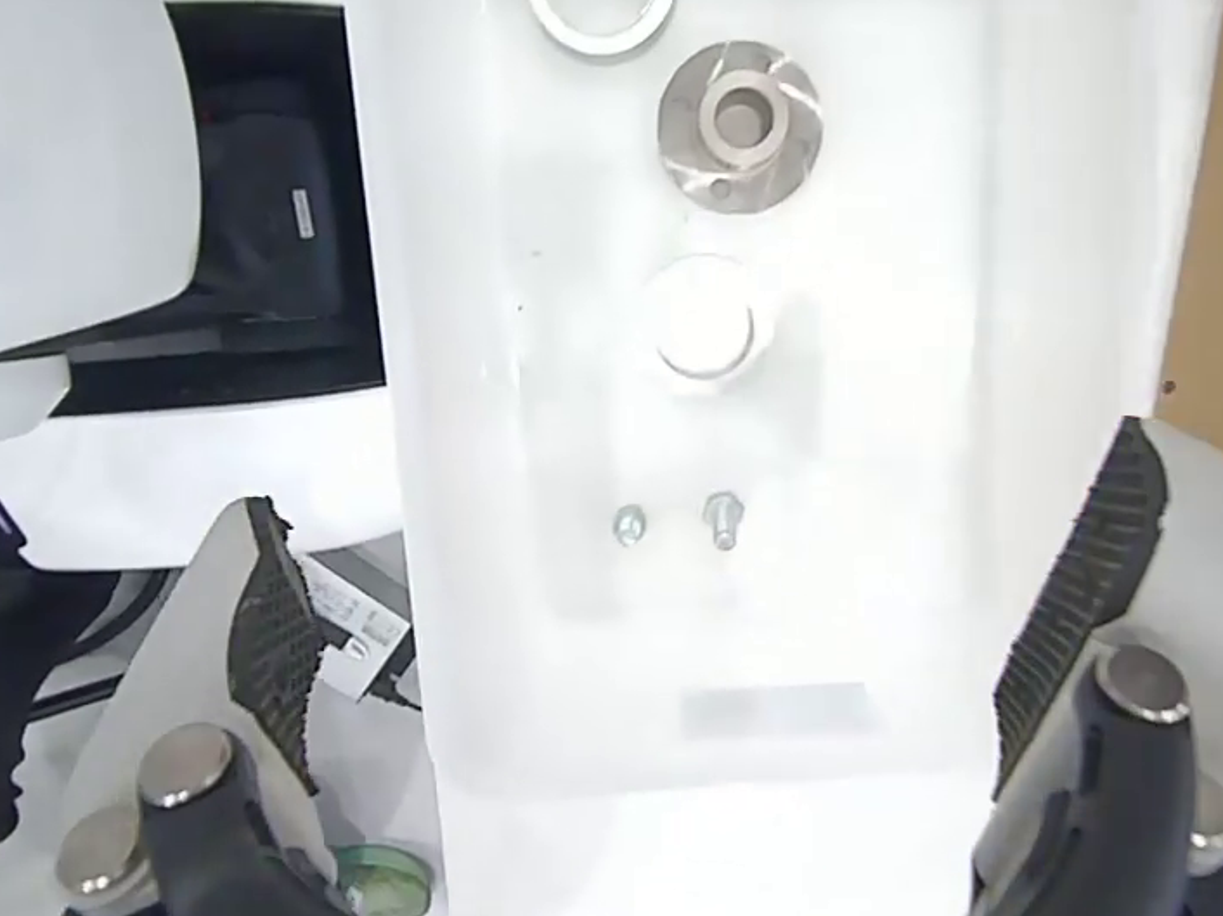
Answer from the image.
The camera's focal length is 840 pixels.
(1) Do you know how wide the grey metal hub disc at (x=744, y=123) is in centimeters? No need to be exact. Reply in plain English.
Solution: Roughly 6 centimetres.
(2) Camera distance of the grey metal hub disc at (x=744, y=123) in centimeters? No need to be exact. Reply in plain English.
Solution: I'd estimate 27 centimetres.
